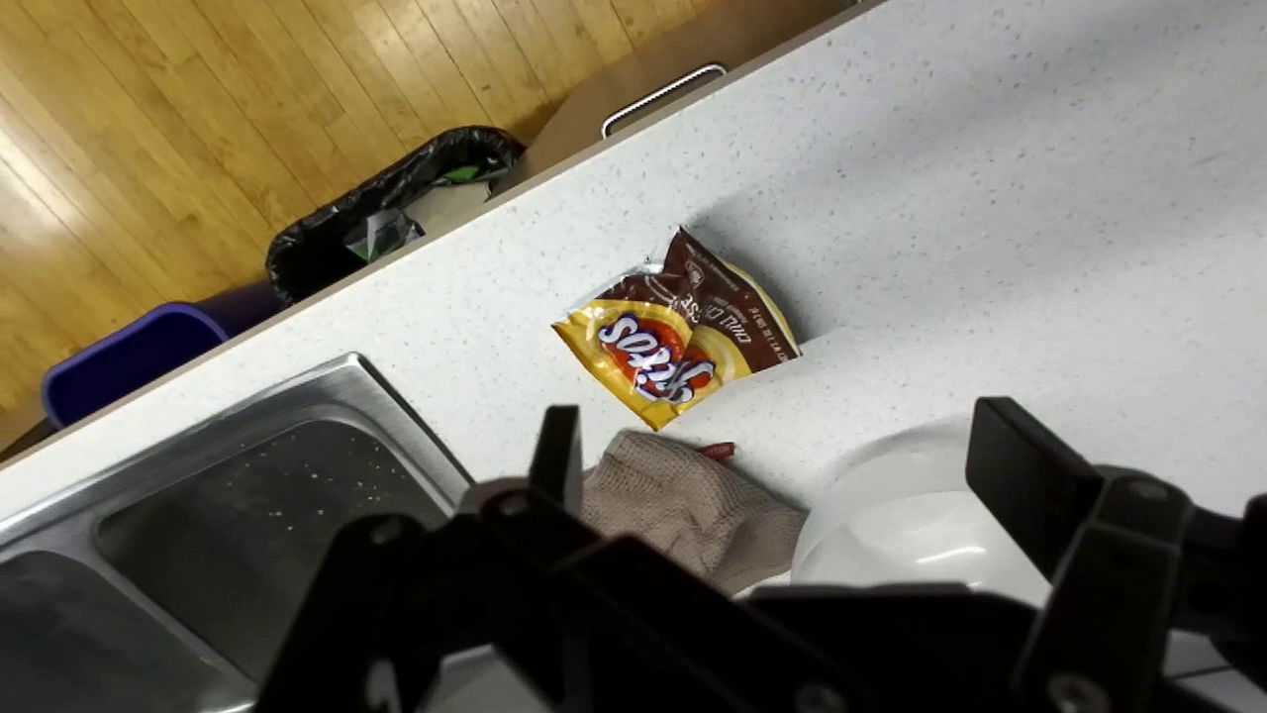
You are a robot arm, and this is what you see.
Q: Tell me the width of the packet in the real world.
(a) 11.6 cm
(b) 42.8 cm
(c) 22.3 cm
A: (a) 11.6 cm
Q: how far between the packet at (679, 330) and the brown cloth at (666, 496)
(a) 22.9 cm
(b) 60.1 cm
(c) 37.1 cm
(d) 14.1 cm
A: (d) 14.1 cm
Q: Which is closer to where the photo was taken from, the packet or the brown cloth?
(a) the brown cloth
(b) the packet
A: (b) the packet
